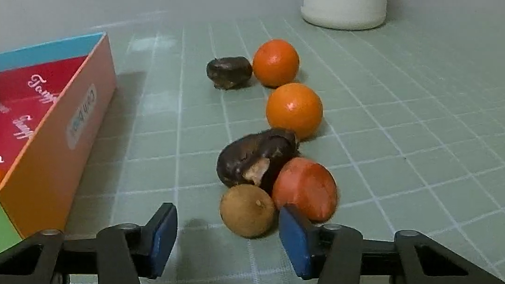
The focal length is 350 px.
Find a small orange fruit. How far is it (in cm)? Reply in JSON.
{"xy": [294, 107], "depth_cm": 21.6}
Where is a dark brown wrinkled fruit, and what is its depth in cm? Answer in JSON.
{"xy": [255, 159], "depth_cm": 17.5}
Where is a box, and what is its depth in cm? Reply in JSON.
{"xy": [27, 111], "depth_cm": 30.7}
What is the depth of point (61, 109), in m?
0.191
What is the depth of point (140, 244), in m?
0.102
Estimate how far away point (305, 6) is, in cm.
46.0
